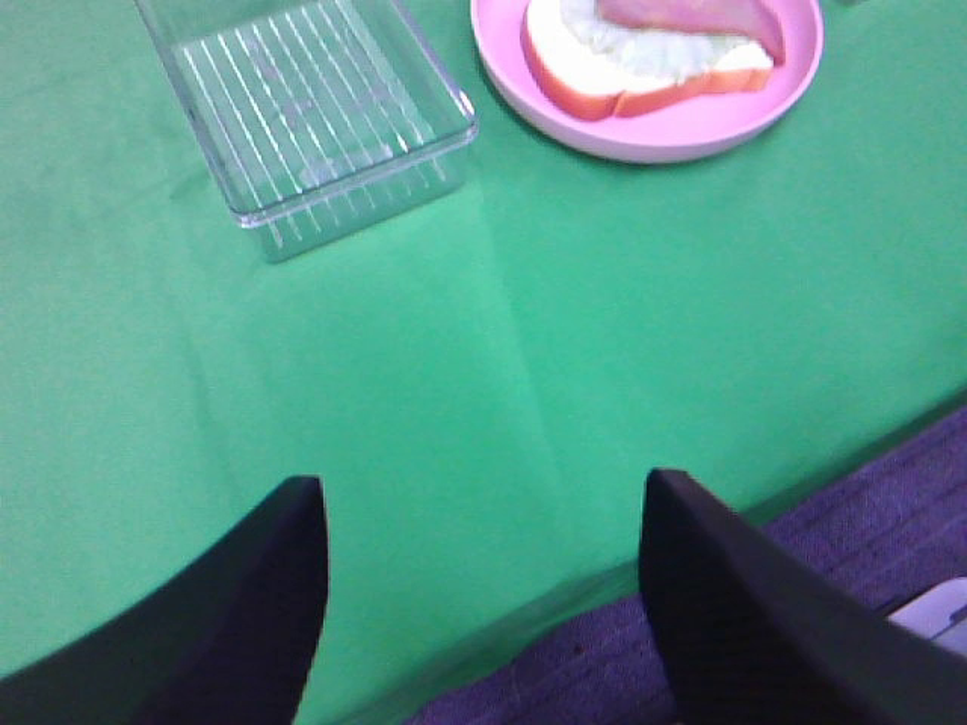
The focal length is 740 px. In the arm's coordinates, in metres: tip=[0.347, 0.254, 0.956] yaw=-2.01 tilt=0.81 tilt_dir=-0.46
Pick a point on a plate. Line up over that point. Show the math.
Plate: pixel (700, 127)
Where the gripper would land: (455, 629)
Gap right in the picture ≈ 0.140 m
Gap up in the picture ≈ 0.280 m
Picture right, in the arm's axes = (cos(yaw), sin(yaw)) = (cos(-2.01), sin(-2.01)) = (-0.425, -0.905)
Picture up, in the arm's axes = (-sin(yaw), cos(yaw)) = (0.905, -0.425)
Move = gap right × picture right + gap up × picture up = 0.140 × (-0.425, -0.905) + 0.280 × (0.905, -0.425) = (0.194, -0.246) m
Target = tip + move = (0.347, 0.254) + (0.194, -0.246) = (0.541, 0.008) m
Distance to move = √(0.194² + (-0.246)²) = 0.313 m
Lined up before the move (within 0.02 m)? 0.313 ≥ 0.02, so no
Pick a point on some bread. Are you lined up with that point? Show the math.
Bread: pixel (602, 68)
Where the gripper would land: (455, 629)
Gap right in the picture ≈ 0.079 m
Gap up in the picture ≈ 0.305 m
Picture right, in the arm's axes = (cos(yaw), sin(yaw)) = (cos(-2.01), sin(-2.01)) = (-0.425, -0.905)
Picture up, in the arm's axes = (-sin(yaw), cos(yaw)) = (0.905, -0.425)
Move = gap right × picture right + gap up × picture up = 0.079 × (-0.425, -0.905) + 0.305 × (0.905, -0.425) = (0.242, -0.201) m
Target = tip + move = (0.347, 0.254) + (0.242, -0.201) = (0.589, 0.053) m
Distance to move = √(0.242² + (-0.201)²) = 0.315 m
Lined up (within 0.02 m)? 0.315 ≥ 0.02, so no
